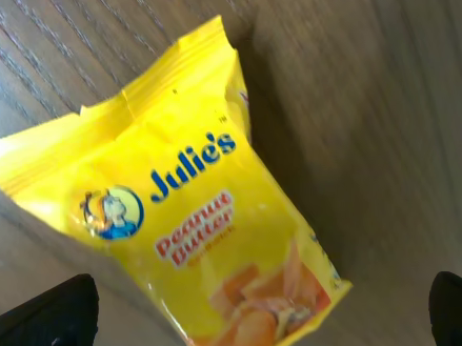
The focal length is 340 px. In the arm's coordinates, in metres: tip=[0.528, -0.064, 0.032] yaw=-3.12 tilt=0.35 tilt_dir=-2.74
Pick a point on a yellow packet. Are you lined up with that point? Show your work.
Yellow packet: pixel (188, 229)
Spot straight below the gripper: (247, 279)
Error right in the picture ≈ -0.018 m
Error up in the picture ≈ 0.021 m
Picture right, in the arm's axes = (cos(yaw), sin(yaw)) = (cos(-3.12), sin(-3.12)) = (-1.000, -0.022)
Picture up, in the arm's axes = (-sin(yaw), cos(yaw)) = (0.022, -1.000)
Move = error right × picture right + error up × picture up = -0.018 × (-1.000, -0.022) + 0.021 × (0.022, -1.000) = (0.018, -0.021) m
Target = tip + move = (0.528, -0.064) + (0.018, -0.021) = (0.546, -0.085) m
Length of the move = √(0.018² + (-0.021)²) = 0.028 m
Lined up (within 0.02 m)? 0.028 ≥ 0.02, so no
